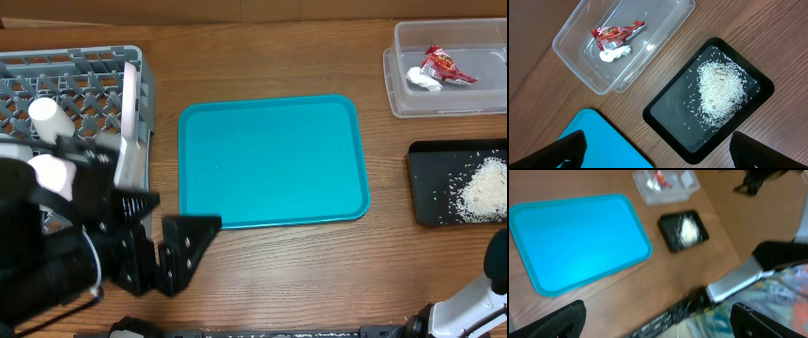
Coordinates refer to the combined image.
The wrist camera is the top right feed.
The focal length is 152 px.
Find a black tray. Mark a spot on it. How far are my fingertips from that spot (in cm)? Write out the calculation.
Where the fingertips would meet: pixel (657, 139), depth ~ 9.5 cm
Black tray: pixel (665, 116), depth ~ 41.8 cm
Ahead = object depth - fingertip depth = 41.8 - 9.5 = 32.3 cm
Right of the fingertips ~ 2.4 cm
Down from the fingertips ~ 5.6 cm
Distance = sqrt(ahead**2 + right**2 + down**2) = sqrt(32.3**2 + 2.4**2 + 5.6**2) = 32.9 cm
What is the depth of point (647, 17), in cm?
41.7
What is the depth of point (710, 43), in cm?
38.5
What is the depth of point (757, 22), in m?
0.368
